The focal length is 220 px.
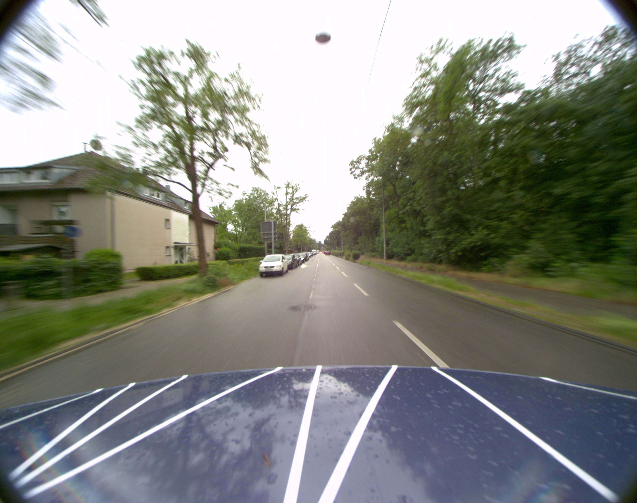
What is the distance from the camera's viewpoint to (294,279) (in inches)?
544

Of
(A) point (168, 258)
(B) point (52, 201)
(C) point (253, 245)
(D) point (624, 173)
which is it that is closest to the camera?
(D) point (624, 173)

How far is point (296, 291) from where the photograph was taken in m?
9.54

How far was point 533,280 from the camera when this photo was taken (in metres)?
11.3

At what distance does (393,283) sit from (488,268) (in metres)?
7.63

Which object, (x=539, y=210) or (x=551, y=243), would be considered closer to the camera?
(x=551, y=243)

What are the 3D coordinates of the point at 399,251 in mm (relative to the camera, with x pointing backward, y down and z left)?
(-28974, -266, -10298)

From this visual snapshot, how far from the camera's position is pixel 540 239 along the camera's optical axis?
1273cm

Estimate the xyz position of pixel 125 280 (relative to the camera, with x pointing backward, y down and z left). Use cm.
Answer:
(-1024, 121, 891)

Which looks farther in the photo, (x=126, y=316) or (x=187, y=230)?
(x=187, y=230)

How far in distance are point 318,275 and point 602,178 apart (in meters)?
15.6

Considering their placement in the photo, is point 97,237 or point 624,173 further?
point 97,237

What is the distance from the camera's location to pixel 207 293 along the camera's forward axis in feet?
30.4

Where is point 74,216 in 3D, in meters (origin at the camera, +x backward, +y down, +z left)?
(-15.51, -2.57, 17.02)

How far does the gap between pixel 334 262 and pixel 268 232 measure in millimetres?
8966

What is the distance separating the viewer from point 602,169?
35.8 feet

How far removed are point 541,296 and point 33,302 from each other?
18.8m

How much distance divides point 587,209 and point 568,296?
7.88m

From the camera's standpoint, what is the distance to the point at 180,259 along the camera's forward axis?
79.6 feet

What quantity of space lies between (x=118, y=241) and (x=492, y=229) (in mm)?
26024

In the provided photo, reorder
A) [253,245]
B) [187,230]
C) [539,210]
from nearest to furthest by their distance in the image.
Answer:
[539,210]
[187,230]
[253,245]

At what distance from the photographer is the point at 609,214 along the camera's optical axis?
11.0 meters

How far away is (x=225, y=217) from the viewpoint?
183 ft
